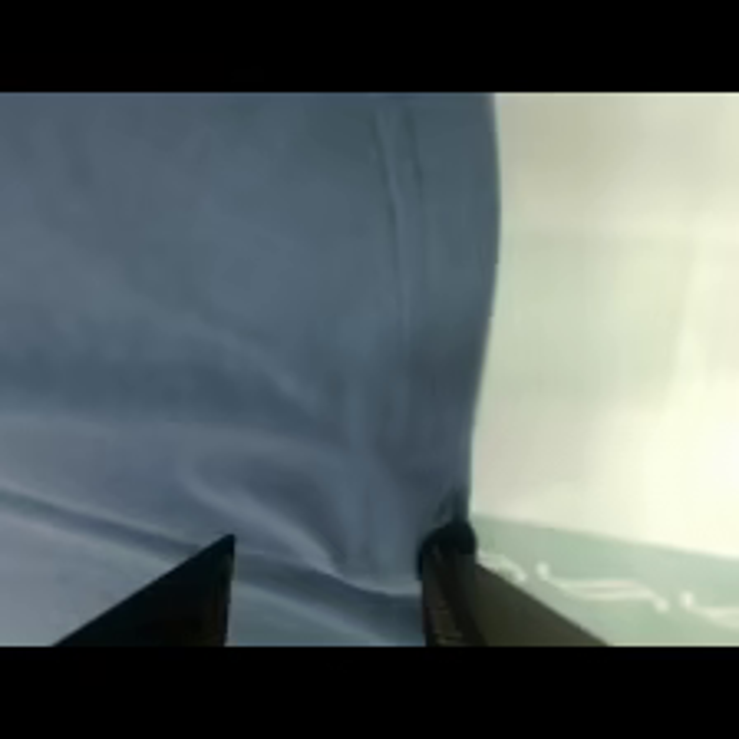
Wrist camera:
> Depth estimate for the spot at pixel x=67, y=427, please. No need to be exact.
about 26 cm
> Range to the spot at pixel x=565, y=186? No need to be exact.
about 15 cm
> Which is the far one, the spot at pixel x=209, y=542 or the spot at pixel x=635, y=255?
the spot at pixel x=209, y=542
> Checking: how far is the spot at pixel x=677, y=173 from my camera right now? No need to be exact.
about 14 cm
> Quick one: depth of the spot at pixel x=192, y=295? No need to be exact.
about 21 cm
